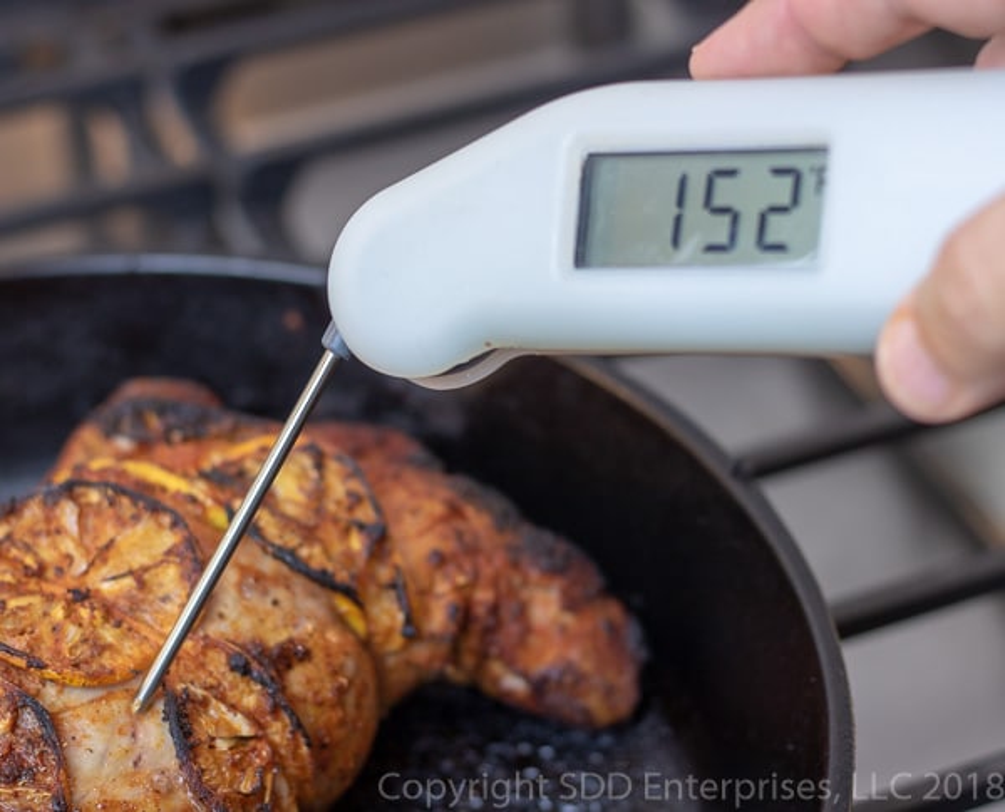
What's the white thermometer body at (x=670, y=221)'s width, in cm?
4.4
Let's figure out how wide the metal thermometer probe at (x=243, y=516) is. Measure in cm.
0.3
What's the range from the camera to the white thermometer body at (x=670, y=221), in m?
0.336
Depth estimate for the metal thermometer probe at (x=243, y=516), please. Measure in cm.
37.5
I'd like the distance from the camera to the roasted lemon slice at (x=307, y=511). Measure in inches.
16.4
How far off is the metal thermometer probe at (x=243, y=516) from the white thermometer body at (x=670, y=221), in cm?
9.8
